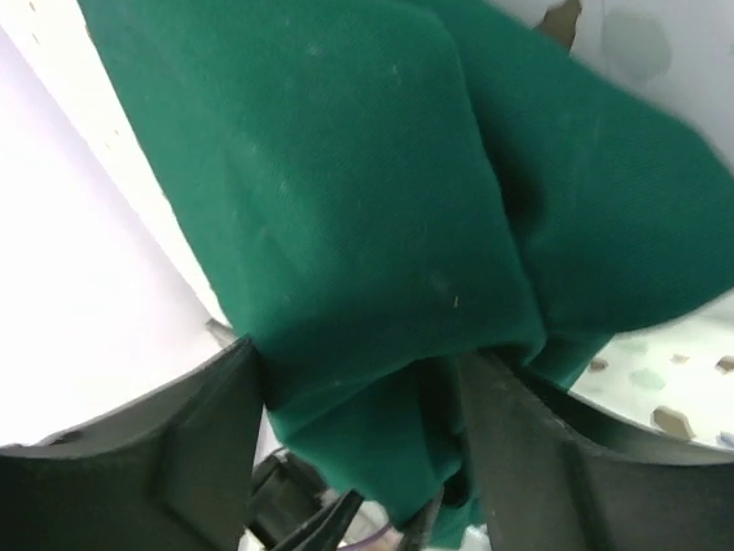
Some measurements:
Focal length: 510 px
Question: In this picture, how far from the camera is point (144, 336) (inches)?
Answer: approximately 27.3 in

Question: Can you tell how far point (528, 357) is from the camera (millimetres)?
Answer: approximately 118 mm

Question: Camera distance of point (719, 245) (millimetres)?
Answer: approximately 88 mm

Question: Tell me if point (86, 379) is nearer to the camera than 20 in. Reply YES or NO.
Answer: NO

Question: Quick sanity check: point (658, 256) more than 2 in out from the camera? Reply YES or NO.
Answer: YES

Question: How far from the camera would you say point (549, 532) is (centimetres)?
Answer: approximately 7.1 cm

